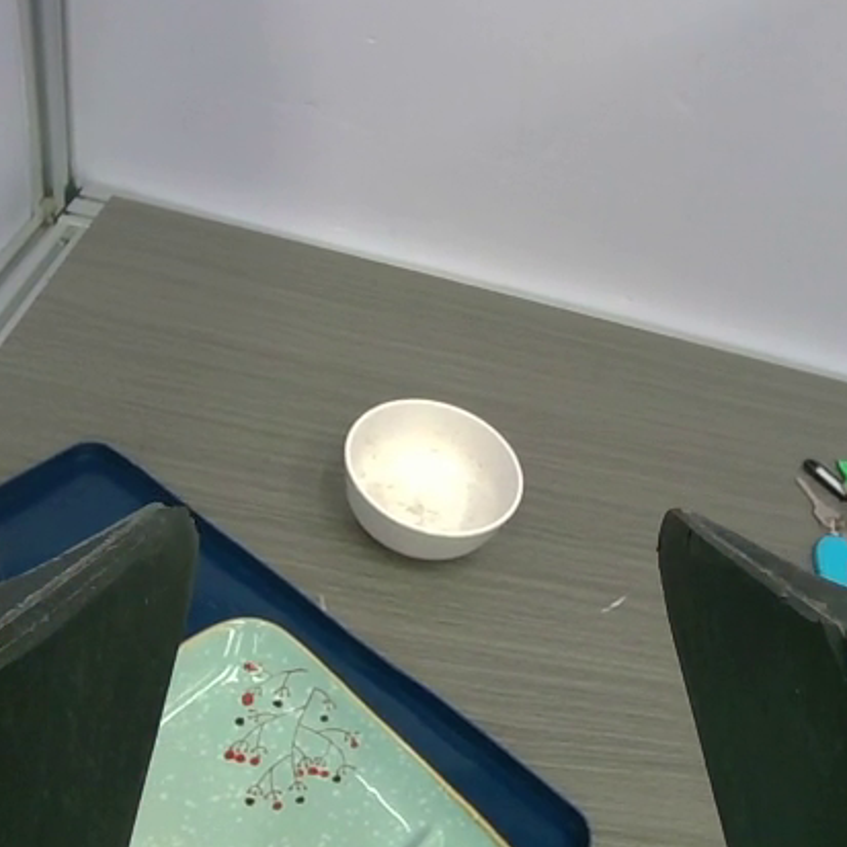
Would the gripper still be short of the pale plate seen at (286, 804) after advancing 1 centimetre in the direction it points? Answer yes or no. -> yes
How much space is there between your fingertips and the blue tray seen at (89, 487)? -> 37.8 centimetres
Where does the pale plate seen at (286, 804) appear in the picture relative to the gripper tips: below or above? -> below
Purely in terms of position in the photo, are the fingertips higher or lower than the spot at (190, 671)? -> higher
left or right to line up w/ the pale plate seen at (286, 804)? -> left
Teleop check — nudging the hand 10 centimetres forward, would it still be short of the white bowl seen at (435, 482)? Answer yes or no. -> yes
